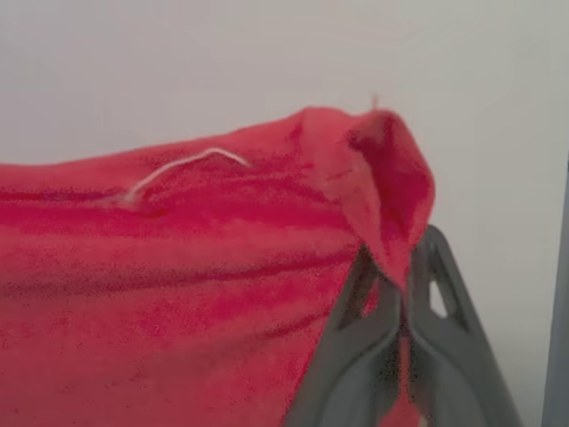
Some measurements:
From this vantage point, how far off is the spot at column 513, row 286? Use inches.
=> Estimated at 16.9 inches.
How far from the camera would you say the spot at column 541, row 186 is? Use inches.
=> 15.8 inches or so.
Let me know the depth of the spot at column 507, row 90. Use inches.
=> The spot at column 507, row 90 sits about 14.3 inches away.
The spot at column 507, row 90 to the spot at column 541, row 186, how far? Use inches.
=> My estimate is 3.3 inches.
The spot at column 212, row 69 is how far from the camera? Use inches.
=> About 13.8 inches.
